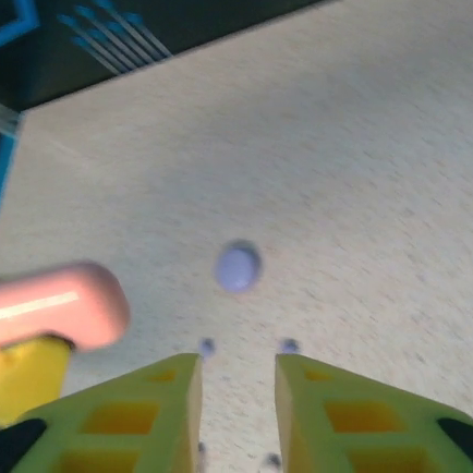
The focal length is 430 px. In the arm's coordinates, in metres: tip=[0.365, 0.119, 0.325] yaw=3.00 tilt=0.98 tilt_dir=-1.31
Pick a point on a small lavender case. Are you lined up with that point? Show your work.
Small lavender case: at (238, 266)
Where the gripper would land, going straight down: (436, 391)
Error right in the image ≈ -0.168 m
Error up in the image ≈ 0.127 m
Image right, in the arm's axes = (cos(yaw), sin(yaw)) = (cos(3.00), sin(3.00)) = (-0.990, 0.141)
Image up, in the arm's axes = (-sin(yaw), cos(yaw)) = (-0.141, -0.990)
Move = error right × image right + error up × image up = -0.168 × (-0.990, 0.141) + 0.127 × (-0.141, -0.990) = (0.148, -0.149) m
Goal = tip + move = (0.365, 0.119) + (0.148, -0.149) = (0.513, -0.030) m
Distance to move = √(0.148² + (-0.149)²) = 0.210 m
Lined up (within 0.02 m)? 0.210 ≥ 0.02, so no
